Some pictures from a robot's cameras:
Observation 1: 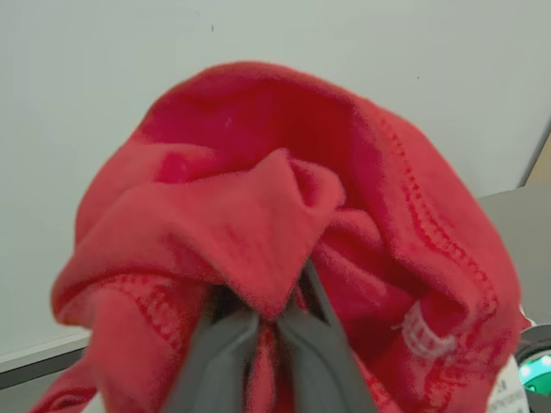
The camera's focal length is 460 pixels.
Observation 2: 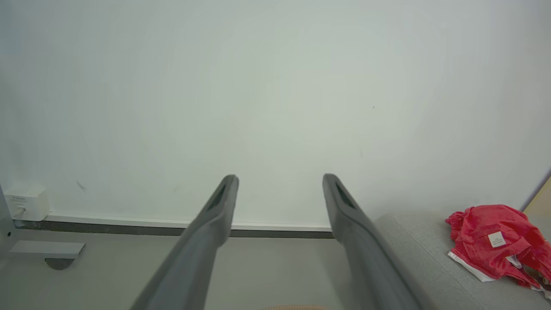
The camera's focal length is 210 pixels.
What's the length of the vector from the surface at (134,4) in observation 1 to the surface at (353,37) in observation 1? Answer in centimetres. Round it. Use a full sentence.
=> Measured in 3D, the distance from the surface at (134,4) in observation 1 to the surface at (353,37) in observation 1 is 44 cm.
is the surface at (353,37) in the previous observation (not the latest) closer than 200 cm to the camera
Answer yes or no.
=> Yes
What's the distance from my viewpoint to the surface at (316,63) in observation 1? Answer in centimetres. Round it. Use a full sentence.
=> The surface at (316,63) in observation 1 lies at roughly 85 cm from the camera.
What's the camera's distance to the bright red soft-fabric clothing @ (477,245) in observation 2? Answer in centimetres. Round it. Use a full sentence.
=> The z-distance from the camera to the bright red soft-fabric clothing @ (477,245) in observation 2 is 46 cm.
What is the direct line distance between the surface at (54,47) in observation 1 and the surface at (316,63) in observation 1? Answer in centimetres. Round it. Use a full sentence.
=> As the crow flies, the surface at (54,47) in observation 1 to the surface at (316,63) in observation 1 is 46 cm.
